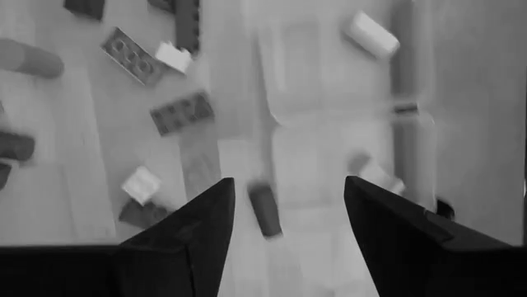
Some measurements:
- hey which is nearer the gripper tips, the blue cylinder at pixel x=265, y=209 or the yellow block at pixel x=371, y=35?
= blue cylinder
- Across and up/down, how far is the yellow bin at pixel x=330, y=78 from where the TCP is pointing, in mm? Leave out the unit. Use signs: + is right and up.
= [75, 19]
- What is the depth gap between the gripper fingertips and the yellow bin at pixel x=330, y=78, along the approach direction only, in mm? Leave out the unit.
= 259
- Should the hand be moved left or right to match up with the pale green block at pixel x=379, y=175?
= right
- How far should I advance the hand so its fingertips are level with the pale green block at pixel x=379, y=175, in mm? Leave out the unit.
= 216
